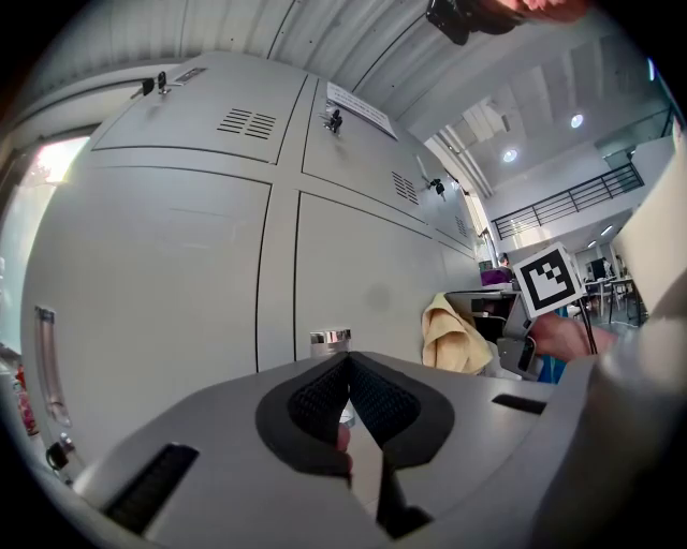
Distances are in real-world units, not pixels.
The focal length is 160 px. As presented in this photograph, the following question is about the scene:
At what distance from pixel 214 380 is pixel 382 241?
230mm

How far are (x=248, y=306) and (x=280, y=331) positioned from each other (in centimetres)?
3.3

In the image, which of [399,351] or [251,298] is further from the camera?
[399,351]

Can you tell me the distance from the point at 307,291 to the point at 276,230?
64mm

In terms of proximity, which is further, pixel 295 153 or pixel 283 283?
pixel 295 153

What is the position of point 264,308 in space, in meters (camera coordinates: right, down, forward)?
(-0.064, 0.028, 0.122)

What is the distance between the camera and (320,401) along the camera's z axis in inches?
2.79

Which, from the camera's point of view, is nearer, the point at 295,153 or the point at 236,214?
the point at 236,214

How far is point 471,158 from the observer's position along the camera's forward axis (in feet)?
11.723

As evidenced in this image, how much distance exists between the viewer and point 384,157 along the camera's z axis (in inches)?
11.32

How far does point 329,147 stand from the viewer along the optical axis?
208 mm

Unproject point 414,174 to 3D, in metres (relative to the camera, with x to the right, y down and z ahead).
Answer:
(0.174, -0.247, 0.345)

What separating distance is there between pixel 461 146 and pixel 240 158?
576.4cm

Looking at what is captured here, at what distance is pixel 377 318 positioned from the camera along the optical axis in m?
0.179

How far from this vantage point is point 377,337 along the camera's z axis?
17.3cm

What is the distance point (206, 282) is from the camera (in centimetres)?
10.2

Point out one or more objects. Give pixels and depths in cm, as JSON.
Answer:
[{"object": "cloth", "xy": [452, 337], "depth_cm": 20.3}]

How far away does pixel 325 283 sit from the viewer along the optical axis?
156mm
